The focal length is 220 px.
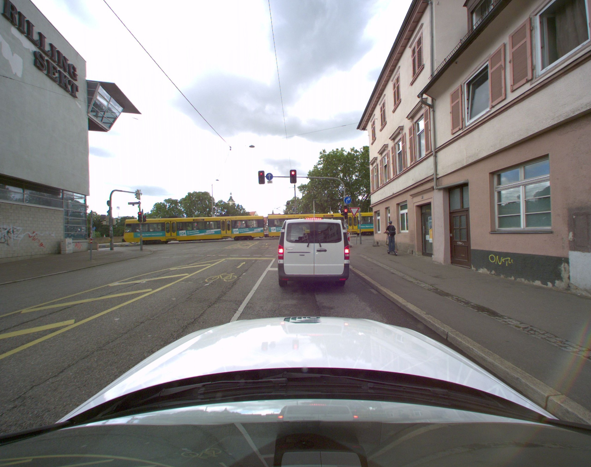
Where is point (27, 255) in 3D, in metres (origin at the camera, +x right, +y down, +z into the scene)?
(-16.93, 1.37, 14.34)

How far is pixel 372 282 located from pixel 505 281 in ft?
11.6

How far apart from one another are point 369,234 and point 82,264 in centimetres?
3122

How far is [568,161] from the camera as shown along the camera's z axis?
475 centimetres

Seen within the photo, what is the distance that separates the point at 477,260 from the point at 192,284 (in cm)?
904

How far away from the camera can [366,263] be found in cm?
948

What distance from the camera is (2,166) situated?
1191cm

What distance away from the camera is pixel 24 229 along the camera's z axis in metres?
14.1

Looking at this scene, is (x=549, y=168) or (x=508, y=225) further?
(x=508, y=225)

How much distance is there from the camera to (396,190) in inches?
544

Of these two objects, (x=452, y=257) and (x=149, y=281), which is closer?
(x=149, y=281)

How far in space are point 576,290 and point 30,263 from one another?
21.8 meters

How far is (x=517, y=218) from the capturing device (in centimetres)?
612

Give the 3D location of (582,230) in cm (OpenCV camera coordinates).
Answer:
(594, -6, 452)

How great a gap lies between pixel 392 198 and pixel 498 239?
27.6ft

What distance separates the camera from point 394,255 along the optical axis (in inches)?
465

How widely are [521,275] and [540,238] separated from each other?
1092 millimetres

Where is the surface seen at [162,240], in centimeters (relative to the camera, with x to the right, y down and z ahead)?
(-1787, 99, 3017)

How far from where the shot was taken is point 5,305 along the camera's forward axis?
5047mm

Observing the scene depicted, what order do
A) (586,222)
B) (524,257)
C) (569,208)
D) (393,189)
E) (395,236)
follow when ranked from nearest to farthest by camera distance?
(586,222) < (569,208) < (524,257) < (395,236) < (393,189)

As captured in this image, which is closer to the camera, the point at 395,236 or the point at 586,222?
the point at 586,222

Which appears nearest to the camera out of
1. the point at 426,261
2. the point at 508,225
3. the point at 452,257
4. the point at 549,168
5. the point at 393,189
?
the point at 549,168

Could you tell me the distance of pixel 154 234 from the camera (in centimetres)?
2994
